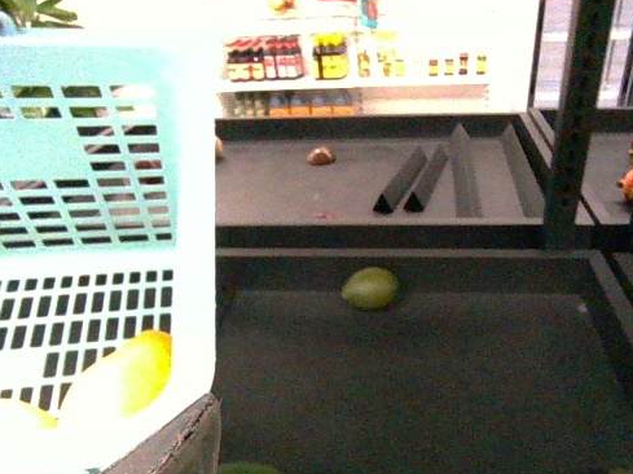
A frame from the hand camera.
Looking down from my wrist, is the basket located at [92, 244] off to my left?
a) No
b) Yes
b

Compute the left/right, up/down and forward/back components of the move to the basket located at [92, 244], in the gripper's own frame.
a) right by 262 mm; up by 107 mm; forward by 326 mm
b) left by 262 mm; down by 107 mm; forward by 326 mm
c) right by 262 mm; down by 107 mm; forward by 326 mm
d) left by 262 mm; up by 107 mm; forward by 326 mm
b

